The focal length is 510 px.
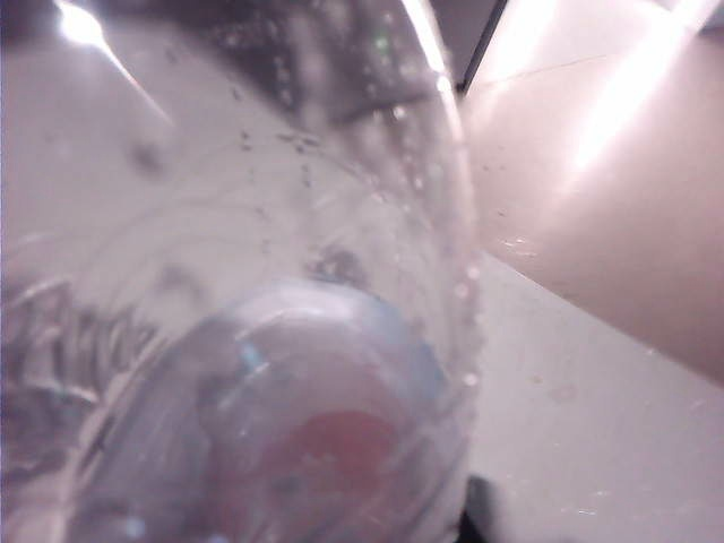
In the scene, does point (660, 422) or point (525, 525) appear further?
point (660, 422)

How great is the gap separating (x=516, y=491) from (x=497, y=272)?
15.2 centimetres

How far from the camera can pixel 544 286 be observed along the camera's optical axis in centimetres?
37.1

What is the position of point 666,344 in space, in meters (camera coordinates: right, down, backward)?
(0.211, 0.053, -0.366)

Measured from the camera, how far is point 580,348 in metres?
0.331

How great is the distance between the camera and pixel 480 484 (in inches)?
9.88

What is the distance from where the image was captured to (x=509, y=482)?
0.256m

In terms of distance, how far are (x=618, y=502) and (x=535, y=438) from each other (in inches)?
1.94

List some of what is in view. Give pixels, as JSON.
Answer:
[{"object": "bottle", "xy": [249, 341]}]

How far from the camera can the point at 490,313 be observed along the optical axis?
331 mm

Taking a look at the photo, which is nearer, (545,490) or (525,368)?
(545,490)

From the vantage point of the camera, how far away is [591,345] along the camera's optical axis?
0.336m

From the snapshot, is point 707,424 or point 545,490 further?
point 707,424

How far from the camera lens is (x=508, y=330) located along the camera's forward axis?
1.066 feet

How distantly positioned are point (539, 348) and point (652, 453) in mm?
82

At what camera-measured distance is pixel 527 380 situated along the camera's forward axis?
30.2cm

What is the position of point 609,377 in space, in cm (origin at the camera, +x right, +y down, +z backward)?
(15.0, 6.7, -32.2)
